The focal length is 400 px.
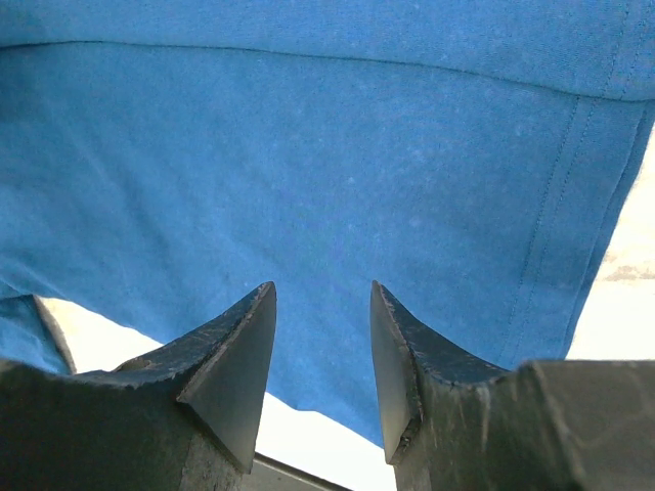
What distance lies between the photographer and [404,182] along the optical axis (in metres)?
0.203

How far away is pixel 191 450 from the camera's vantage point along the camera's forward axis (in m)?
0.067

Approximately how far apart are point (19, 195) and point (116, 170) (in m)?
0.105

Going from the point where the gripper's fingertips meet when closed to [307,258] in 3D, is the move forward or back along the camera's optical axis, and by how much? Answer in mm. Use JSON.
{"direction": "forward", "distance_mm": 87}

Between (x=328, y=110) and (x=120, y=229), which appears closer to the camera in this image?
(x=328, y=110)

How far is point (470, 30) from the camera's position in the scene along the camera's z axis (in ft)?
0.565

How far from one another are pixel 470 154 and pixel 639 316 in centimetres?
10.8

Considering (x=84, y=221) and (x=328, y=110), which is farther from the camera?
(x=84, y=221)

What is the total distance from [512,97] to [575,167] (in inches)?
1.63

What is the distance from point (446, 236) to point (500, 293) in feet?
0.130

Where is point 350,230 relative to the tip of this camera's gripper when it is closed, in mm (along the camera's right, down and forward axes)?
(13, -26, 72)

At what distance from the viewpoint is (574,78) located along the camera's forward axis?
164mm

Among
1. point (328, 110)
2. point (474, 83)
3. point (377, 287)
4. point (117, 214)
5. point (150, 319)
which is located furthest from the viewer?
point (150, 319)

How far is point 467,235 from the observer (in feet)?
0.658

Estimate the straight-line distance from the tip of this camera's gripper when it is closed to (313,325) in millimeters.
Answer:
106

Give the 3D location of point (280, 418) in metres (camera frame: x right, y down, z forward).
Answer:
(-0.039, 0.124, 0.284)

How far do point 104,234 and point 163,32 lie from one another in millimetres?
148

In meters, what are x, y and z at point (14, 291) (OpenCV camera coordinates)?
(-0.266, 0.039, 0.329)

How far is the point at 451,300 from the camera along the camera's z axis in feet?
0.700

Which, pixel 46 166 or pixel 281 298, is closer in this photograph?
pixel 281 298

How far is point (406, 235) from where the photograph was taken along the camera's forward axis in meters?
0.211

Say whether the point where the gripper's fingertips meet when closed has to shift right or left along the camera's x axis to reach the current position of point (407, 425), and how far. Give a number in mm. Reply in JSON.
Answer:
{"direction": "right", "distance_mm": 18}

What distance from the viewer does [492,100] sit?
178 millimetres

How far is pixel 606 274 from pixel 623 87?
8.1cm

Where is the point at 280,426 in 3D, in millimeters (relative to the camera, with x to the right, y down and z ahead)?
(-39, 131, 286)

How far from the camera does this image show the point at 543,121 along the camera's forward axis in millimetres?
174

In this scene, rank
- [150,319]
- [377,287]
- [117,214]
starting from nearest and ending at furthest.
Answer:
1. [377,287]
2. [117,214]
3. [150,319]
